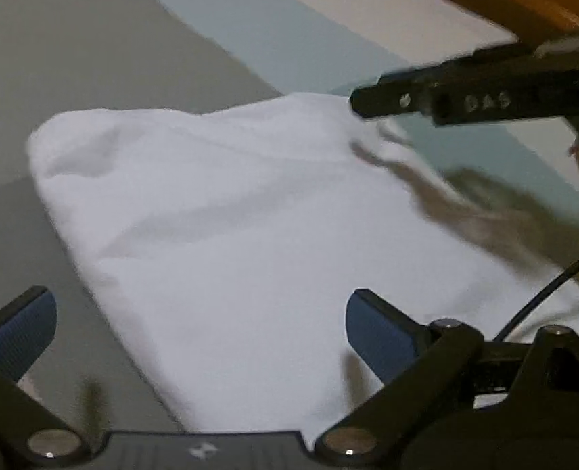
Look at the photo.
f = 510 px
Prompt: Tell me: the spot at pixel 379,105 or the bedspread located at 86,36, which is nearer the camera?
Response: spot at pixel 379,105

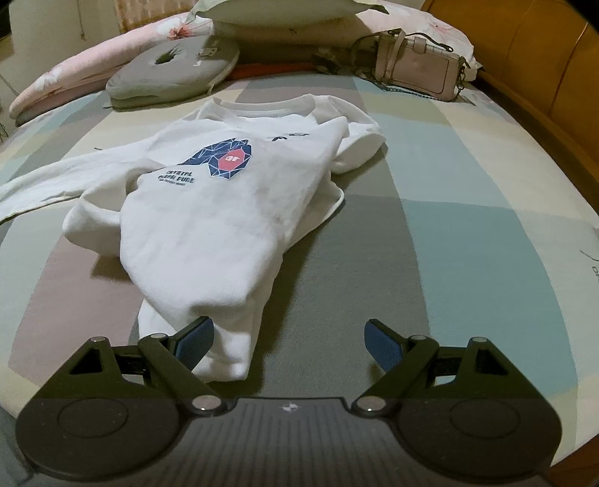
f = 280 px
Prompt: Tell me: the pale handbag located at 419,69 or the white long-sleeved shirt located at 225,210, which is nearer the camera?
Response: white long-sleeved shirt

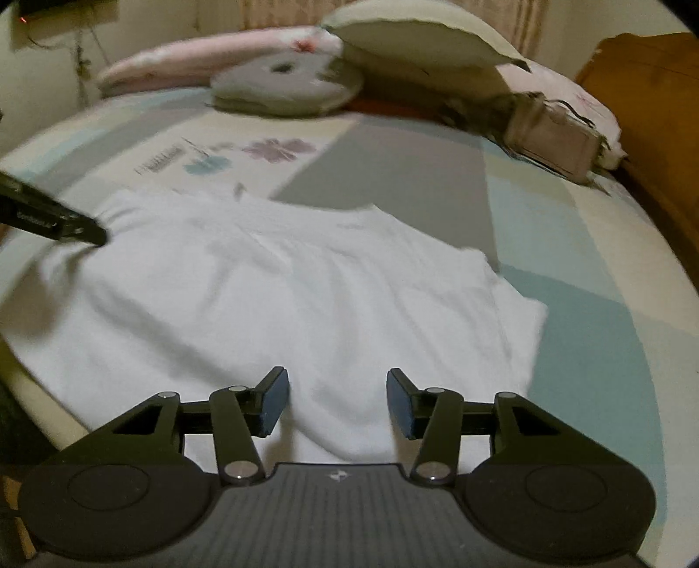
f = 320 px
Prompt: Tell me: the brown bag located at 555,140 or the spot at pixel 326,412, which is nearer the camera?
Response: spot at pixel 326,412

